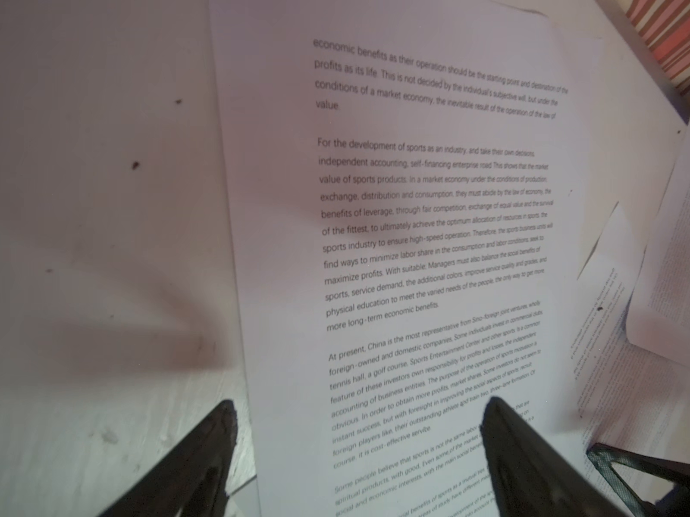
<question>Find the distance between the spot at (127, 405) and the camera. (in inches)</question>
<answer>4.0in</answer>
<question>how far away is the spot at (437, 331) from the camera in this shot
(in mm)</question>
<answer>150mm</answer>
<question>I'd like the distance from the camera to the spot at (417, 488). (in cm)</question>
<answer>16.2cm</answer>
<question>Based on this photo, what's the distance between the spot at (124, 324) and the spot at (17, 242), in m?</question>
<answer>0.034m</answer>
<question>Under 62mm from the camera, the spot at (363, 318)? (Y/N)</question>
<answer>N</answer>
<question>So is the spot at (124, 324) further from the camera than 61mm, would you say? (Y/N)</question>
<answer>Y</answer>
